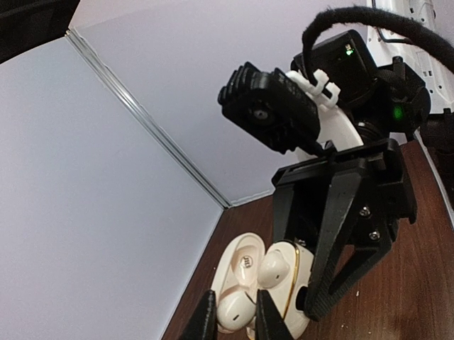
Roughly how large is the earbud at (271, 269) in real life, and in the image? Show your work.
Physical span ~ 1.6 cm
Edge pixels: (258, 283), (283, 258)
Span in the image = sqrt((283 - 258)**2 + (283 - 258)**2) = 35 px
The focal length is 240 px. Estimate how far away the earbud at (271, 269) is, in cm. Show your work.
Distance = focal length * physical span / span in the image = 240 * 1.6 / 35 = 11.0 cm
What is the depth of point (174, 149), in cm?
86.6
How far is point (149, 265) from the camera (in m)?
0.659
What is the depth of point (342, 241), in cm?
11.1
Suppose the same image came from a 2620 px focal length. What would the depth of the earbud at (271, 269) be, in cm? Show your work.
Distance = focal length * physical span / span in the image = 2620 * 1.6 / 35 = 119.8 cm
